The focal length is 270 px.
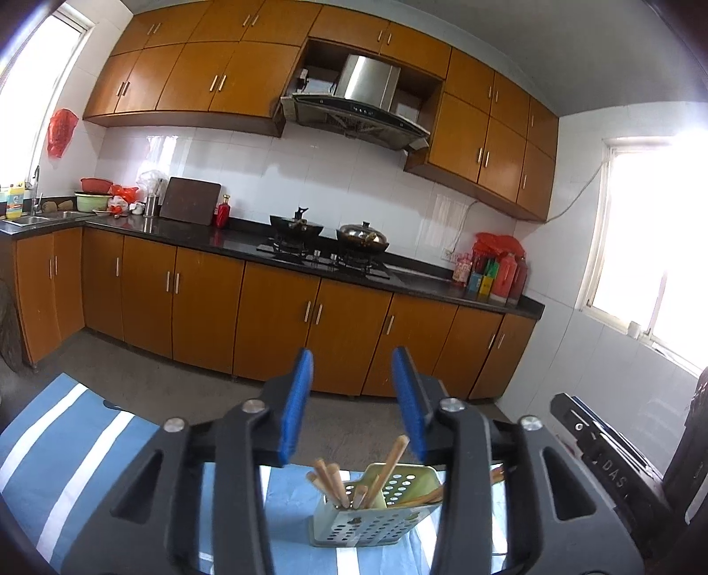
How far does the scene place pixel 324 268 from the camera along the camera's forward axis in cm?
132.3

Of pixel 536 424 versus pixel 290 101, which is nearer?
pixel 536 424

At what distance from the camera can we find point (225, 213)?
5.242ft

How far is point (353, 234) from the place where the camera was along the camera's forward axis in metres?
1.50

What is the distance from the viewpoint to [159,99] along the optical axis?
3.393 feet

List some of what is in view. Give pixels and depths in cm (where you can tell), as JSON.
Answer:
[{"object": "kitchen counter", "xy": [230, 239]}, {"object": "pale green perforated utensil holder", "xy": [376, 513], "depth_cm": 20.8}]

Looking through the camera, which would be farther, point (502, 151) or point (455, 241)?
point (455, 241)

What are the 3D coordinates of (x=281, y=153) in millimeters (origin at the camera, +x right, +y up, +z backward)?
(-484, 910, -1626)

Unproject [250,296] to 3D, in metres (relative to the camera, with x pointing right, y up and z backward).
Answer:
(-0.505, -0.036, -1.277)

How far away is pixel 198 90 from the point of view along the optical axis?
1.08m

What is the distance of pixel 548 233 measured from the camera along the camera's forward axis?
165.7cm

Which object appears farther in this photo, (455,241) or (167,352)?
(455,241)

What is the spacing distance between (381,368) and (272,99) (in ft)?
5.46

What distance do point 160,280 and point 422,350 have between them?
1515 mm

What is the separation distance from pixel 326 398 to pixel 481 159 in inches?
70.56

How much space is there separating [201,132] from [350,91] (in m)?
1.08

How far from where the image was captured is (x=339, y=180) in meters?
1.74

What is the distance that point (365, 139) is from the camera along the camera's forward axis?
1.68 m
